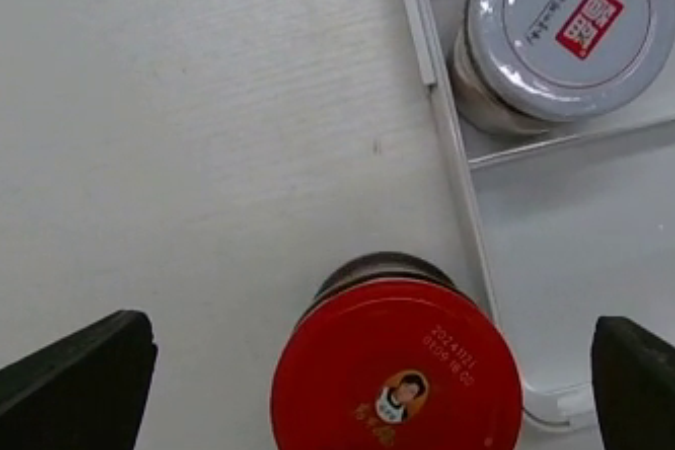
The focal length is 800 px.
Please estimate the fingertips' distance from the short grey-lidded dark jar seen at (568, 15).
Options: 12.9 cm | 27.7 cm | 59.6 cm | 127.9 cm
12.9 cm
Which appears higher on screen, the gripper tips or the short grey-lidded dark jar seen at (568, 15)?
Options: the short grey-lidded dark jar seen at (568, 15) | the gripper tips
the short grey-lidded dark jar seen at (568, 15)
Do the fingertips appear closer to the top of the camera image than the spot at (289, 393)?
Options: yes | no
yes
